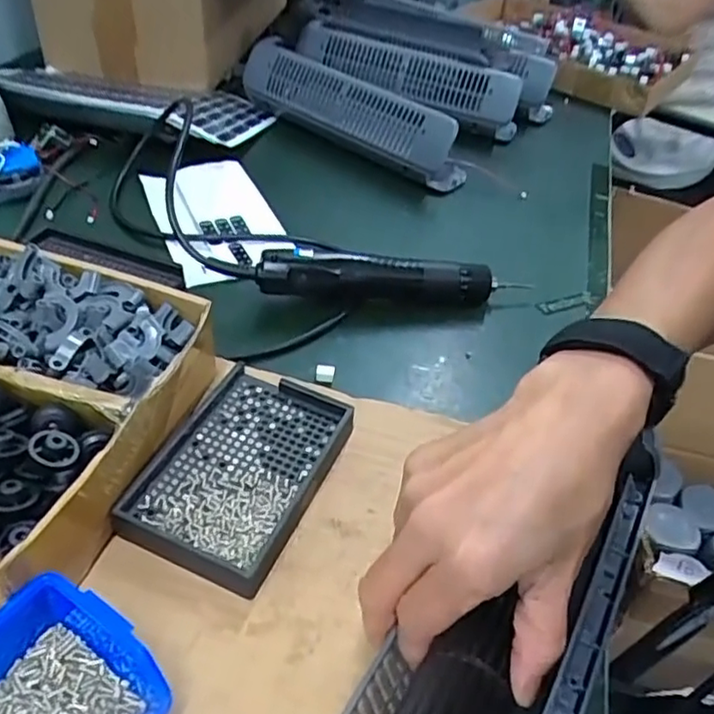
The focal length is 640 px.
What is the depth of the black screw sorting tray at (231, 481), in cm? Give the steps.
Endpoints: (286, 379), (176, 564)
True span: about 13.4 cm
Apparent span = sqrt((286 - 176)^2 + (564 - 379)^2) = 215 px
Distance = focal length * true span / apparent span = 640 * 13.4 / 215 = 39.9 cm
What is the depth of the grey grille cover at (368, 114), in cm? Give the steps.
Endpoints: (245, 66), (466, 176)
True span: about 31.2 cm
Apparent span = sqrt((466 - 245)^2 + (176 - 66)^2) = 247 px
Distance = focal length * true span / apparent span = 640 * 31.2 / 247 = 80.8 cm
